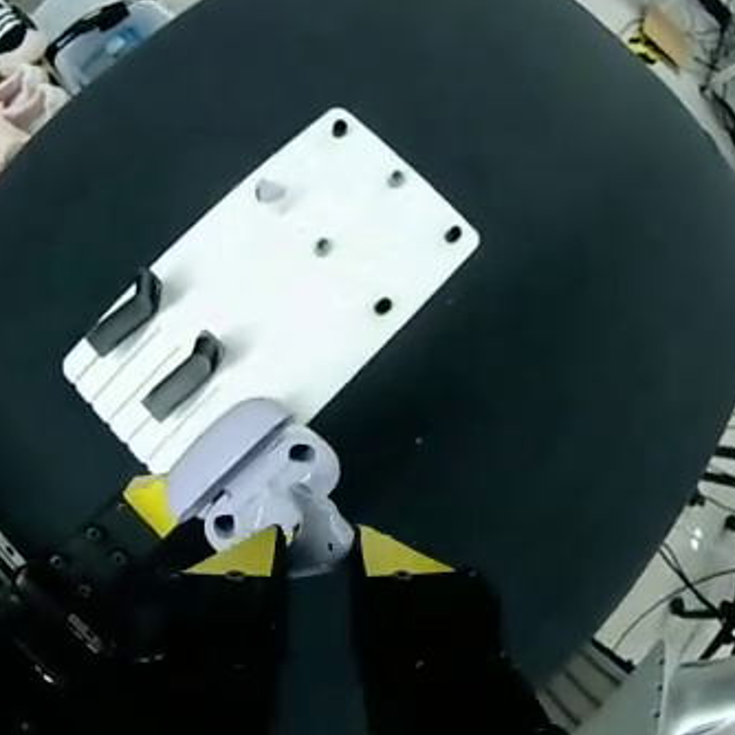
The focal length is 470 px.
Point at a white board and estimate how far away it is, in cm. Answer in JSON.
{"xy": [333, 232], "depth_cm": 33.1}
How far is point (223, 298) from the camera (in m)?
0.32
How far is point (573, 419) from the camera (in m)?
0.35
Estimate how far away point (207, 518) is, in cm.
13.7
